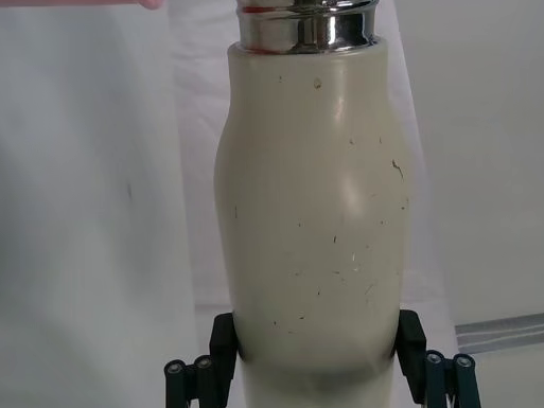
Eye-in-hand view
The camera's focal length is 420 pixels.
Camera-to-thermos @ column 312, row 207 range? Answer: 4.5 in.
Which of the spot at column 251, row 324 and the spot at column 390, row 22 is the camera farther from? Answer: The spot at column 390, row 22.
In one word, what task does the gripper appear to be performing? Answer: Grasping
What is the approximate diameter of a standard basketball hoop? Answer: About 46 centimetres (18 inches)
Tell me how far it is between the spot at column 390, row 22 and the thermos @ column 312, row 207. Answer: 21.2 in.
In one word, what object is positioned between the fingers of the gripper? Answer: Bottle
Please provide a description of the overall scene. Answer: A cream-coloured bottle with a shiny metallic neck lies between two black gripper fingers, and its surface bears a number of small dark marks and scratches. Behind it is a pale surface with a whitish strip running beneath the bottle. A pink object is partly visible at the top left, and a grey striped band appears at the lower right.
